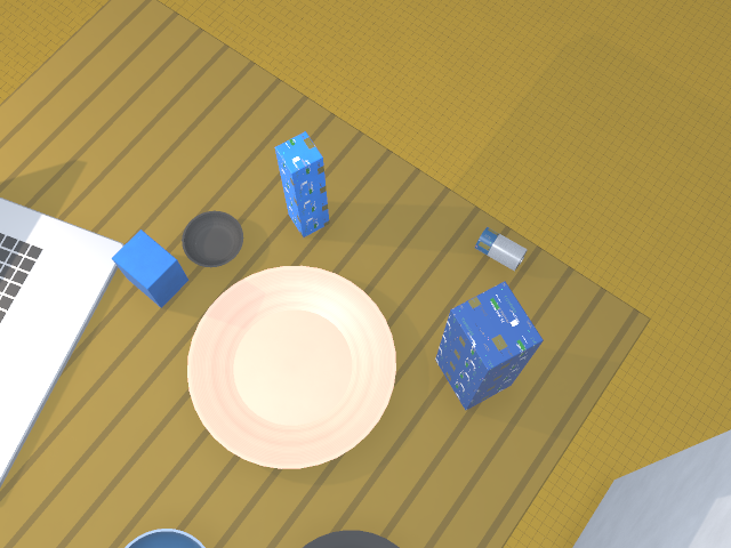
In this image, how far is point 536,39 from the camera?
7.163 ft

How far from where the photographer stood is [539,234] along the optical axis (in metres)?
1.981

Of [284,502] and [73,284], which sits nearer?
[284,502]

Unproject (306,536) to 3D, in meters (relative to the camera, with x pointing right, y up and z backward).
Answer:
(-0.070, -0.311, -0.972)

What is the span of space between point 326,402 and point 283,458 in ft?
0.286

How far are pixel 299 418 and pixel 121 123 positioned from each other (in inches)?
19.71

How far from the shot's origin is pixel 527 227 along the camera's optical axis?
1988 millimetres

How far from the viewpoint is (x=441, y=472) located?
998mm

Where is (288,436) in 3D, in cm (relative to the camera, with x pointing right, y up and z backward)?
(-9.4, -19.9, -100.5)

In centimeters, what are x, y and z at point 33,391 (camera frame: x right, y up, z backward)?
(-41.4, -14.6, -102.2)

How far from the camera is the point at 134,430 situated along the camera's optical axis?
3.335 feet

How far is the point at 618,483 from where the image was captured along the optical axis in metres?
1.711

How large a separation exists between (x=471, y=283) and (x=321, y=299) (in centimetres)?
19.9

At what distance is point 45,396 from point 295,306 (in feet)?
1.083

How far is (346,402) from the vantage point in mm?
1023

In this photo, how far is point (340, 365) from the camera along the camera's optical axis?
3.418 feet

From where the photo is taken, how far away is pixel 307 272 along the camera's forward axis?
107.1 cm

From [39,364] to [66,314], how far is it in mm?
71

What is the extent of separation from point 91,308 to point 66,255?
0.281 feet
